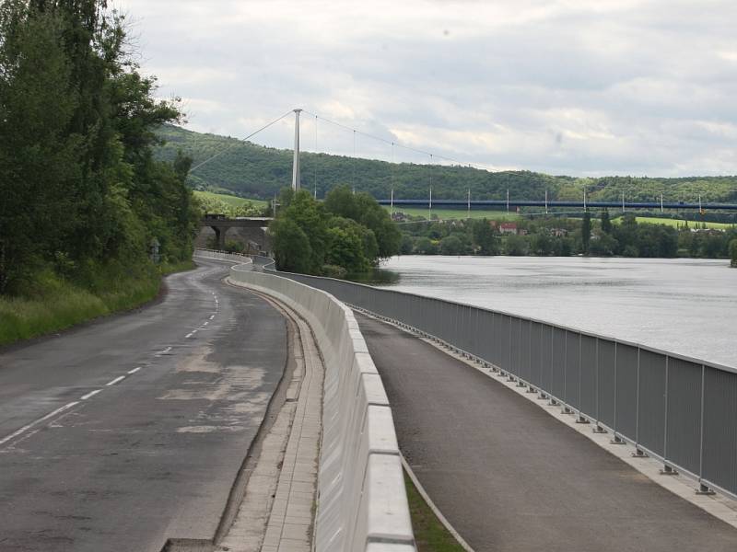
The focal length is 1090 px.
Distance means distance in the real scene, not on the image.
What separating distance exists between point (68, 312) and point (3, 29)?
9.25 meters

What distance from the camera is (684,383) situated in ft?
36.3

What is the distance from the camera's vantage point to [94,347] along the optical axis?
27484 millimetres

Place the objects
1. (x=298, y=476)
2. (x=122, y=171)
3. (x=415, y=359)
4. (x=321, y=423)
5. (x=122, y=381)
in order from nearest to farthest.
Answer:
(x=298, y=476), (x=321, y=423), (x=122, y=381), (x=415, y=359), (x=122, y=171)

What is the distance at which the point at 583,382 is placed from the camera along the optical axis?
15.5 meters

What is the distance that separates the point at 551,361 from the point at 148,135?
51992 mm

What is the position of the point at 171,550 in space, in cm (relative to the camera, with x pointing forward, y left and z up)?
(858, 155, -217)

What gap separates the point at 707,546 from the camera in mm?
8500

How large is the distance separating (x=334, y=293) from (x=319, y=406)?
38.7 m

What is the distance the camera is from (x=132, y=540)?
879cm

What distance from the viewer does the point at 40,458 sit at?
1214 centimetres

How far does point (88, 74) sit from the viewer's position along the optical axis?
41.4 meters

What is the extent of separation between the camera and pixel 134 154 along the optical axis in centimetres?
6706

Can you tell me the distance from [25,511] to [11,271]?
26.2m

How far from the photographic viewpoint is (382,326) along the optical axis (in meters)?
38.8

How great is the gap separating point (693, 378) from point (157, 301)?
45665 millimetres

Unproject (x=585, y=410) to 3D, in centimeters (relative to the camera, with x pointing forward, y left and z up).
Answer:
(1545, -308, -192)

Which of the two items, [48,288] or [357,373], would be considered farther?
[48,288]

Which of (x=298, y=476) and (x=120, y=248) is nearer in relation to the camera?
(x=298, y=476)

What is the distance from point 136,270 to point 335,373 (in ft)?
131

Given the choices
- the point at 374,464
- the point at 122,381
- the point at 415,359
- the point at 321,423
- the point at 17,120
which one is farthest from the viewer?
the point at 17,120

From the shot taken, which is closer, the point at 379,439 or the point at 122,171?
the point at 379,439

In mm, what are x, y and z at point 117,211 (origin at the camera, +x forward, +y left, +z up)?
(45531, 10511, 2719)
